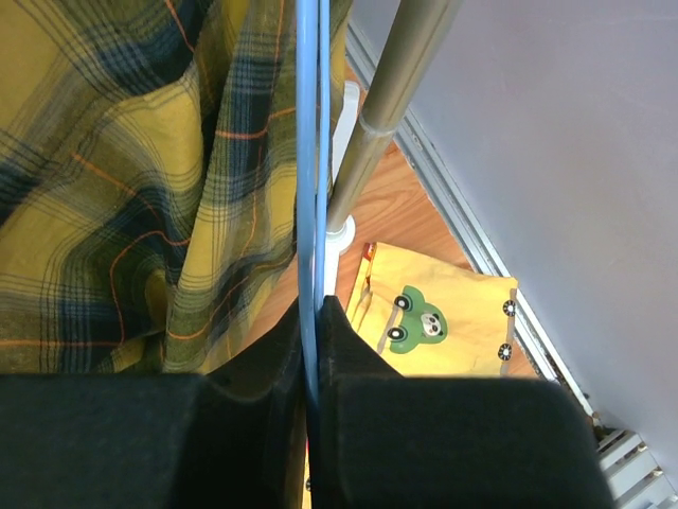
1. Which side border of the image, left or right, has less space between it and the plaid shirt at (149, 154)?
Left.
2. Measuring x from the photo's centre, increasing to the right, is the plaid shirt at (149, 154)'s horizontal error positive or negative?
Negative.
